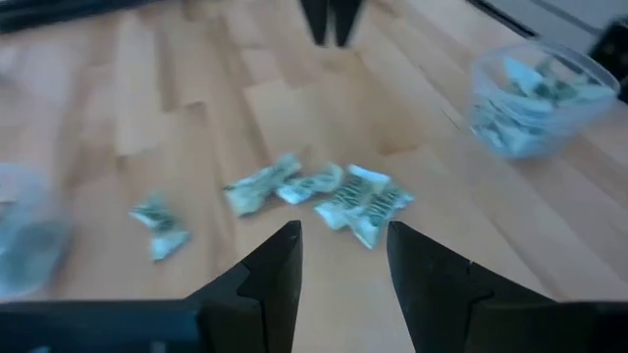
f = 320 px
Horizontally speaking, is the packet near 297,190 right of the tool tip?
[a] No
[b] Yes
[a]
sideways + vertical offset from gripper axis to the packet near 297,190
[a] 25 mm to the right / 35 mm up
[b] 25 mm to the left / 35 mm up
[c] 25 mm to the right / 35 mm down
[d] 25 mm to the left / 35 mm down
[d]
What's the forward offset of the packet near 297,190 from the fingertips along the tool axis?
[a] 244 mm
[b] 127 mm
[b]
